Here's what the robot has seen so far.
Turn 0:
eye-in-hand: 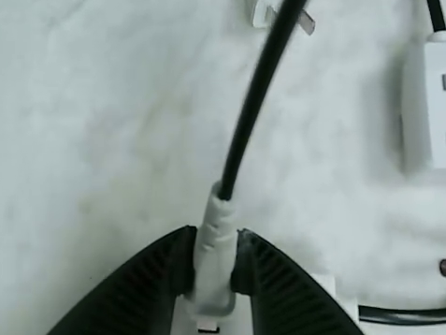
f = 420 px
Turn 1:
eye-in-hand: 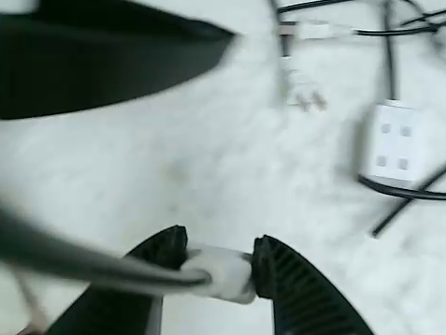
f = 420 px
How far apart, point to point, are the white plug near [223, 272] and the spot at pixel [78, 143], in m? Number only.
0.21
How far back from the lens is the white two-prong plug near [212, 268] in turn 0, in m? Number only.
0.12
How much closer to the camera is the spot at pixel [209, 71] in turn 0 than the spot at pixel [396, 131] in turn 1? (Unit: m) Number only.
0.07
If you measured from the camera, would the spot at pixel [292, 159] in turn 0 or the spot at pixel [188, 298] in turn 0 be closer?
spot at pixel [188, 298] in turn 0
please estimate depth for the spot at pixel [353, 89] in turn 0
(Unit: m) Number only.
0.17
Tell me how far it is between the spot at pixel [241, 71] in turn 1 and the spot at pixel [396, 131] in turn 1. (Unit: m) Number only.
0.12
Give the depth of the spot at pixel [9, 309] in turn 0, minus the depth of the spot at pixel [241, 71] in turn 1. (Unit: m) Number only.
-0.16
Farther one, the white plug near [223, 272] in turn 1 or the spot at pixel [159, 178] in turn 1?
spot at pixel [159, 178] in turn 1
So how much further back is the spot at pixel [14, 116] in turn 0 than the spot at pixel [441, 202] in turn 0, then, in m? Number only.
0.03
